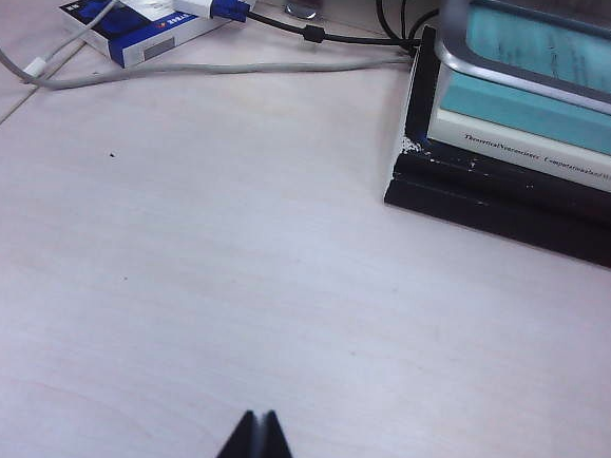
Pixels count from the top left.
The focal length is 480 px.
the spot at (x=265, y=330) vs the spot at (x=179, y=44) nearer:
the spot at (x=265, y=330)
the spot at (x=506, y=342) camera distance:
34 cm
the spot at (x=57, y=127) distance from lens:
40 cm
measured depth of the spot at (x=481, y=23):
42 cm
